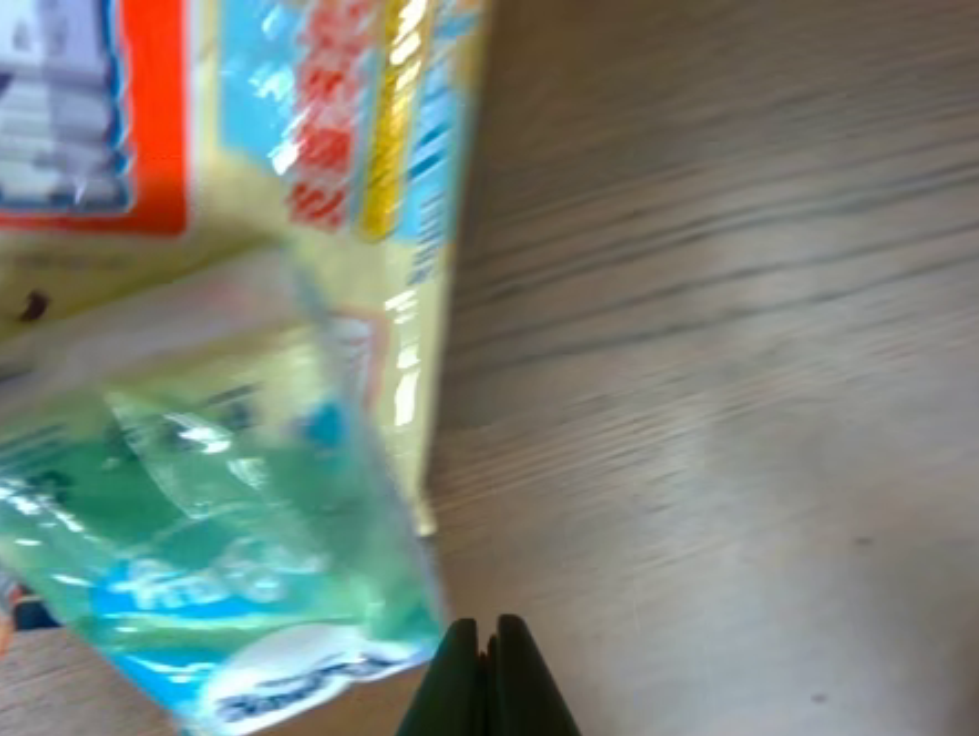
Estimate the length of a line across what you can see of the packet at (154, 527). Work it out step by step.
Actual size: about 4.9 cm
Edges: (26, 584), (371, 432)
Apparent size = sqrt((371 - 26)^2 + (584 - 432)^2) = 377 px
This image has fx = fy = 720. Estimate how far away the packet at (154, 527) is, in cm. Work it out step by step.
Distance = focal length * actual size / apparent size = 720 * 4.9 / 377 = 9.4 cm
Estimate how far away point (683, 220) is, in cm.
15.1
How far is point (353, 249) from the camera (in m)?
0.103
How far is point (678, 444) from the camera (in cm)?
18.1
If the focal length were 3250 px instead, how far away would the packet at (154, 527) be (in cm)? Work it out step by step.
Distance = focal length * actual size / apparent size = 3250 * 4.9 / 377 = 42.2 cm
